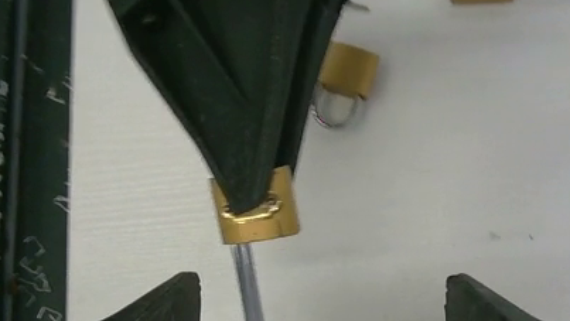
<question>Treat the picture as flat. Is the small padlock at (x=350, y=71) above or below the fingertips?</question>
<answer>Above.</answer>
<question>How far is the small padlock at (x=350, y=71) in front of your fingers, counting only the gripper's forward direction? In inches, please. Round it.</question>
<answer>9 in.</answer>
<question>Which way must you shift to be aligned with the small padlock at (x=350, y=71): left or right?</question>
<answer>Right.</answer>
